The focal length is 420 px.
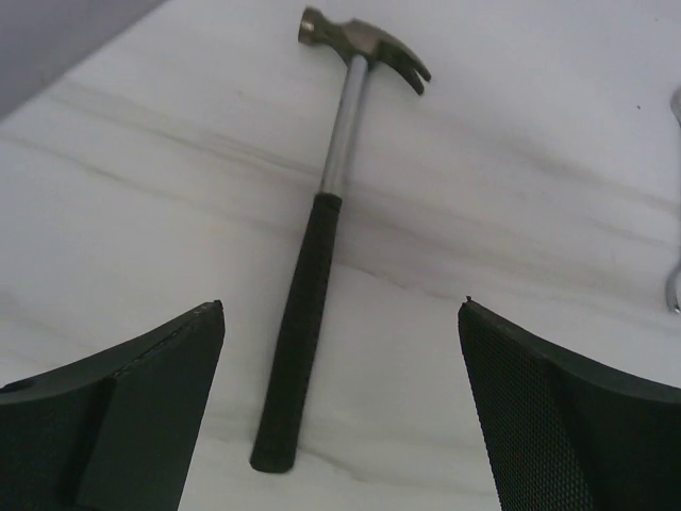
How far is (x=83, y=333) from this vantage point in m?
0.202

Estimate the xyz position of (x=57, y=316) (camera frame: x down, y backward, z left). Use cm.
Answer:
(2.9, -20.2, 13.9)

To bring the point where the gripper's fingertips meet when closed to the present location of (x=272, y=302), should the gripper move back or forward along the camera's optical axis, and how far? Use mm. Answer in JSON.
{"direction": "forward", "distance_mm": 66}

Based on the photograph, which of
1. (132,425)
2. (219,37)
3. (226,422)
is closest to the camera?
(132,425)

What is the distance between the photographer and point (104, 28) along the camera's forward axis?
240 millimetres

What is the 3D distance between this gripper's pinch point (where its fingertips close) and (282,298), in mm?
71

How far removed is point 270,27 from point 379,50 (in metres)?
0.069

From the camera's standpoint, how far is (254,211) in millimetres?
225

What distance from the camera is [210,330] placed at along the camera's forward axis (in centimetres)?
13.9

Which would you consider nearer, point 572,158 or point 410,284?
point 410,284

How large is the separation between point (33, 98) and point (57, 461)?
0.233m

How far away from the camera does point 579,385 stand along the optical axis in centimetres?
7.6

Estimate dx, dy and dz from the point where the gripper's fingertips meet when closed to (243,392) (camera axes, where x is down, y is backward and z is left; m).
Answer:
(0.048, -0.054, 0.042)

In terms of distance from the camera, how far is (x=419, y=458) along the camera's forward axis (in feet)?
0.679

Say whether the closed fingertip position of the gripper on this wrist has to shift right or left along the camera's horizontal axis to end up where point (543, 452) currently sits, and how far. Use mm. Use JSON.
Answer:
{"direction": "right", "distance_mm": 49}

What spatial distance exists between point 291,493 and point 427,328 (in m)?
0.105

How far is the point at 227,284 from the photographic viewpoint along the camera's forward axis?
8.46 inches

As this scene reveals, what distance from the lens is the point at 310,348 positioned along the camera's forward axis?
20.2 cm

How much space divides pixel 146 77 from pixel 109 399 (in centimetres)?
21.3

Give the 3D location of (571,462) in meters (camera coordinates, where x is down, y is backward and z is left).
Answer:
(0.038, -0.076, -0.043)

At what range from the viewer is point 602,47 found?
27.9 centimetres

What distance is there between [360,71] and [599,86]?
0.534 feet

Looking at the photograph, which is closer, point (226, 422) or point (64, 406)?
point (64, 406)

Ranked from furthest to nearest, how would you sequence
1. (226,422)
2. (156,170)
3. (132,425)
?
1. (156,170)
2. (226,422)
3. (132,425)

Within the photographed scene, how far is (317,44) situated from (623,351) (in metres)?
0.251

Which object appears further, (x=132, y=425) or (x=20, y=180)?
(x=20, y=180)

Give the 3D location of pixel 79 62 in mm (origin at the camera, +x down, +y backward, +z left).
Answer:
(-110, -233, 148)
